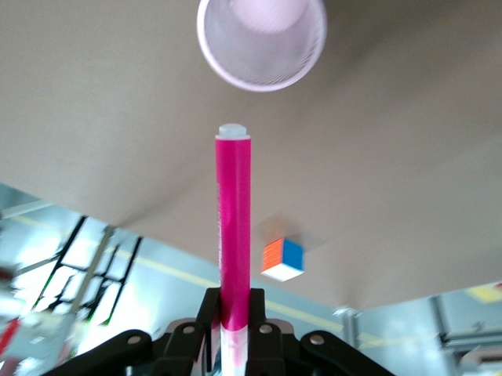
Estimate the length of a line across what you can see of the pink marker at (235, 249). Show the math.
Real span ≈ 1.3 cm
Edge pixels: (220, 249), (249, 249)
Apparent span = 249 - 220 = 29 px
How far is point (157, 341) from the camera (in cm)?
11.7
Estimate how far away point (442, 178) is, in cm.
43.9
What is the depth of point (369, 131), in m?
0.38
